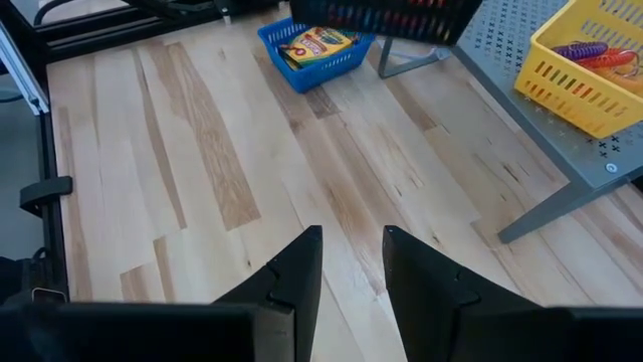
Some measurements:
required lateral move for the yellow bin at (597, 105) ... Right.
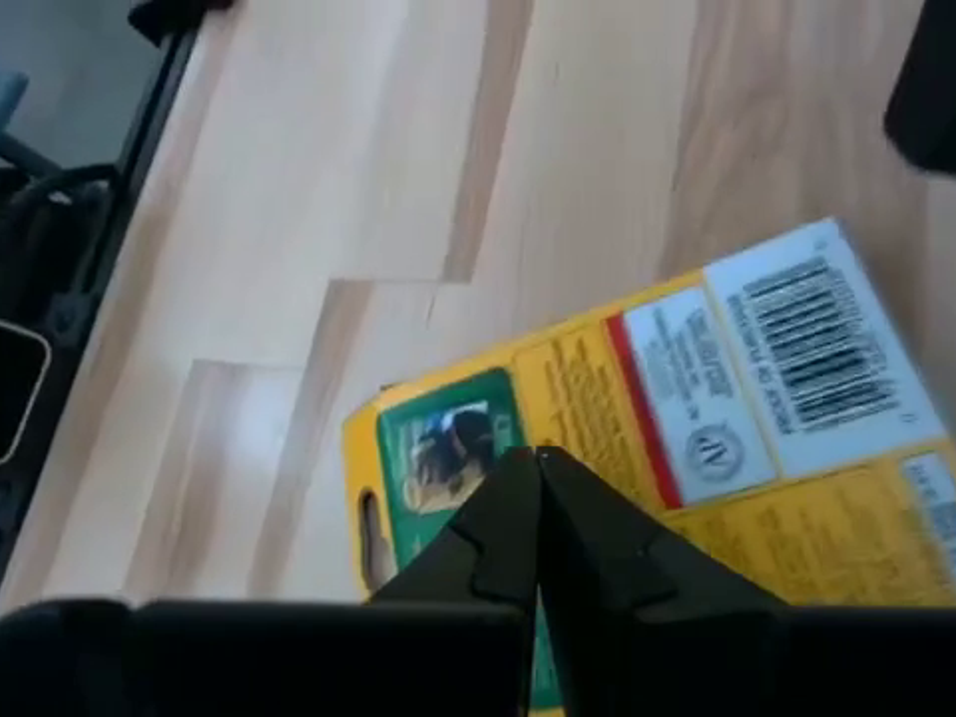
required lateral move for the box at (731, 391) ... Right.
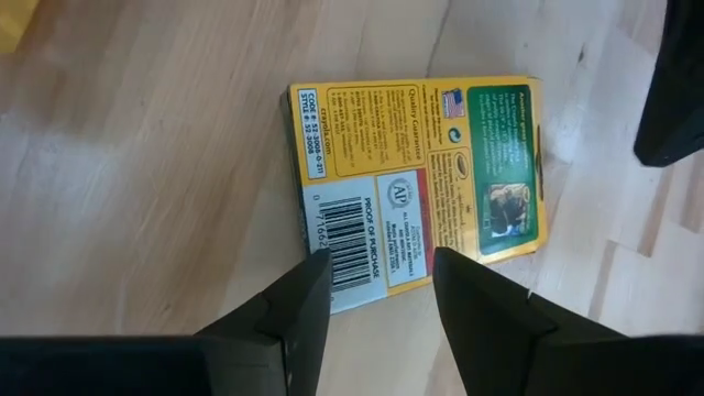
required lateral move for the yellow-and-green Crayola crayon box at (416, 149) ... Right.
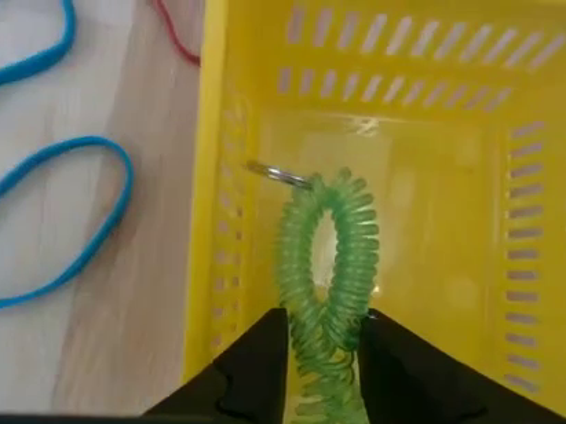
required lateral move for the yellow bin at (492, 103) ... Right.
